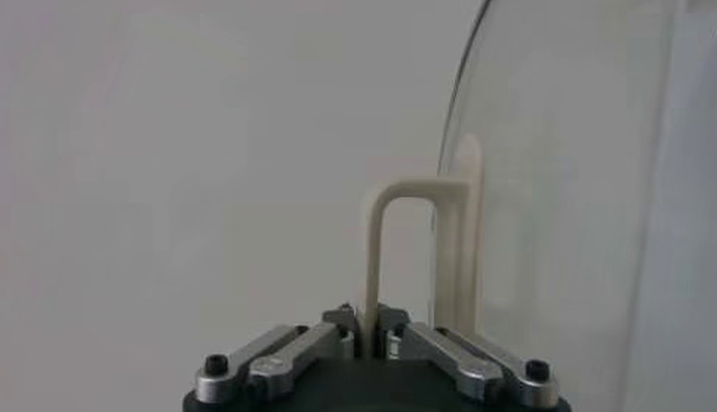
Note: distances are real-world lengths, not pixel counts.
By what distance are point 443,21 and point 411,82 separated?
7.8 centimetres

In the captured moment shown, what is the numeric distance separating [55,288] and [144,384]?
0.169 meters

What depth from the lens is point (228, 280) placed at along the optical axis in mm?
599

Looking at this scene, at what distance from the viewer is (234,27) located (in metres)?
0.572

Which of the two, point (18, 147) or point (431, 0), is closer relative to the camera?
point (431, 0)

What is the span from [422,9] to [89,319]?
0.563 metres

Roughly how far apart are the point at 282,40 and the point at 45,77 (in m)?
0.306

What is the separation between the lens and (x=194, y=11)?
0.573m

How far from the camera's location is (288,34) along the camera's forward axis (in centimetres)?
57.0

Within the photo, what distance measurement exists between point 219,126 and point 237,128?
0.022 m

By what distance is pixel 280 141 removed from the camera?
1.905 ft

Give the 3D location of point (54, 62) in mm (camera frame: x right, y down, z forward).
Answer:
(-381, -178, 589)

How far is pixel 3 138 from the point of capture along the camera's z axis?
1.974ft

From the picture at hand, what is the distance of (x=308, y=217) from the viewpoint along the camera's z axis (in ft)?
1.924

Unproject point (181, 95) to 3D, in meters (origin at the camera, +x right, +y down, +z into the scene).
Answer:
(-0.216, -0.134, 0.583)

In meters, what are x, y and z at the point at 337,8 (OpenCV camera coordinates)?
(-0.026, -0.232, 0.564)

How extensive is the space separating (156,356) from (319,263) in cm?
24.3

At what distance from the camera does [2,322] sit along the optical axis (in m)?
0.624

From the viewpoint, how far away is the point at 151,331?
24.05 inches
